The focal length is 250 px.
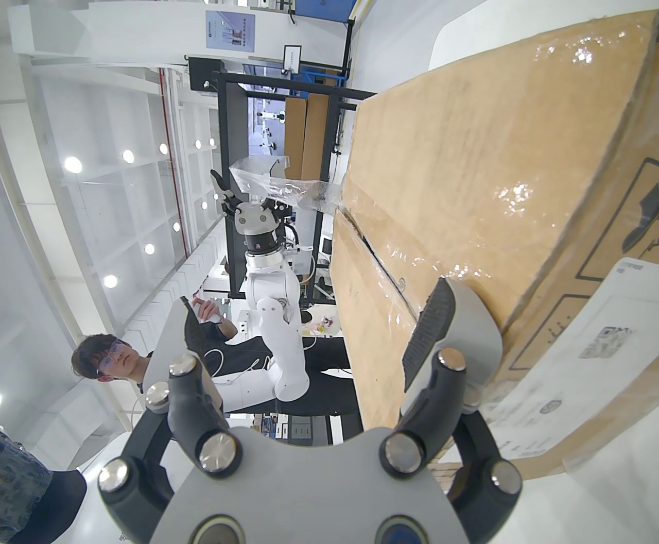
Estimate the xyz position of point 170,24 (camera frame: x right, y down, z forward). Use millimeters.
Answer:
(-2055, -3312, 2955)

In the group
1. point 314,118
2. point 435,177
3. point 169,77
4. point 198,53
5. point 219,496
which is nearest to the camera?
point 219,496

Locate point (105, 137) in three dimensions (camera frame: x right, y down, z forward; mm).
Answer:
(-3297, -2050, 3488)

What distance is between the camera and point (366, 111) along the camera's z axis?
0.799 ft

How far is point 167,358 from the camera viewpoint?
8.5 cm

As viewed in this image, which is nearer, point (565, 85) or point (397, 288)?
point (565, 85)

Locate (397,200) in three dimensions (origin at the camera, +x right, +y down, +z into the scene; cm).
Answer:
(4.8, -4.7, 16.3)

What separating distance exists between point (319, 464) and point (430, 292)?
92 mm

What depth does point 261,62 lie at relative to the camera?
321.7 cm

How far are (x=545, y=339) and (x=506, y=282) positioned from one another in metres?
0.026

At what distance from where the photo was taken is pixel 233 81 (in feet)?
2.174

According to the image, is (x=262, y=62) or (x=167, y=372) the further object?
(x=262, y=62)

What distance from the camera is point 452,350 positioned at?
2.92 inches

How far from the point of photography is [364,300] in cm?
22.4

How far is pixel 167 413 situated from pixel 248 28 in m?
4.518

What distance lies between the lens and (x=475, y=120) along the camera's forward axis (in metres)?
0.091

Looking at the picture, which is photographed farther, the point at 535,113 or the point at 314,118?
the point at 314,118

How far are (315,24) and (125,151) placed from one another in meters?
3.483

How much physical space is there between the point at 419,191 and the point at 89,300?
4654 millimetres

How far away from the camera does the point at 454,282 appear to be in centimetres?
9.1

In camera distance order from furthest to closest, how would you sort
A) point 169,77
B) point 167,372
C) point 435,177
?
point 169,77 → point 435,177 → point 167,372

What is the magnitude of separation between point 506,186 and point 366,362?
0.550 feet

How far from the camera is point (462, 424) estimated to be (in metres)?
0.076
